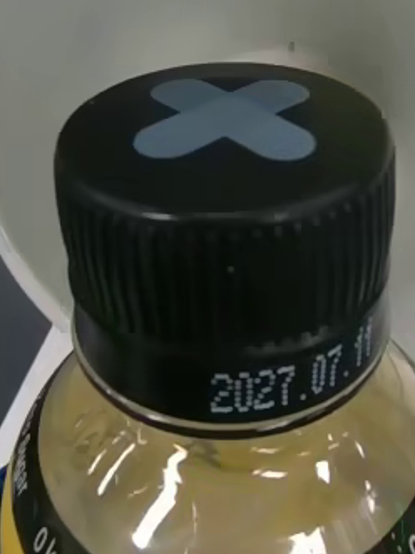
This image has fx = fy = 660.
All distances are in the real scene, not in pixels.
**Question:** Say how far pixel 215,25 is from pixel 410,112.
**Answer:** About 12.4 centimeters apart.

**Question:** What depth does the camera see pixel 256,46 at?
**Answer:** Pixel 256,46 sits about 41.2 centimeters away.

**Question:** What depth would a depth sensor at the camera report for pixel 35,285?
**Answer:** 20.9 centimeters from the camera.

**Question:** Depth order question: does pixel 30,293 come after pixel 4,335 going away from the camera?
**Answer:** no

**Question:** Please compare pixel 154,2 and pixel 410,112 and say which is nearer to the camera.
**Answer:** Pixel 154,2 is closest.

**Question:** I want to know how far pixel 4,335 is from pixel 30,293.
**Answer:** They're about 99.5 centimeters apart.

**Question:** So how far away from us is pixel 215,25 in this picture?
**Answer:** The depth is 36.8 centimeters.

